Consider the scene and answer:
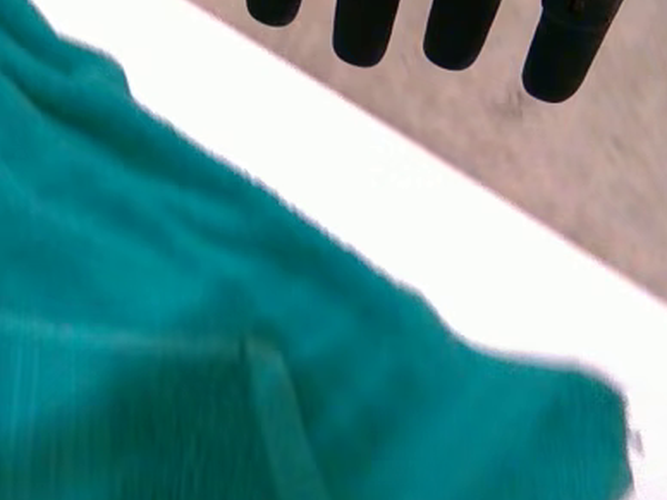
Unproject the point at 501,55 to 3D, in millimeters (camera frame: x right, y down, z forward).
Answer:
(134, -157, 570)

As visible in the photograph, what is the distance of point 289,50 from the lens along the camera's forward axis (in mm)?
646

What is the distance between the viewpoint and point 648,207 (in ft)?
1.823

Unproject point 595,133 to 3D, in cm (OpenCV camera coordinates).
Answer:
(20.3, -9.1, 55.7)

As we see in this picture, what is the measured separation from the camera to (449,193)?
56.6cm

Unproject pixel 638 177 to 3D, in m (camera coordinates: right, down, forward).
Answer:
(0.234, -0.056, 0.553)

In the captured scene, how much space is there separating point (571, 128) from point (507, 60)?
74mm

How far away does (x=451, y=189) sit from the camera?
1.877 ft

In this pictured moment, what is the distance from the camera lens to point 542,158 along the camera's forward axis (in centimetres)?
57.9

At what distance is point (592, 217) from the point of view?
0.574m

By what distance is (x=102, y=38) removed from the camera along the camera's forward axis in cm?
54.0

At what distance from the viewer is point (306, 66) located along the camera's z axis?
64.4 centimetres

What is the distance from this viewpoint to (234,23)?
66.1 centimetres
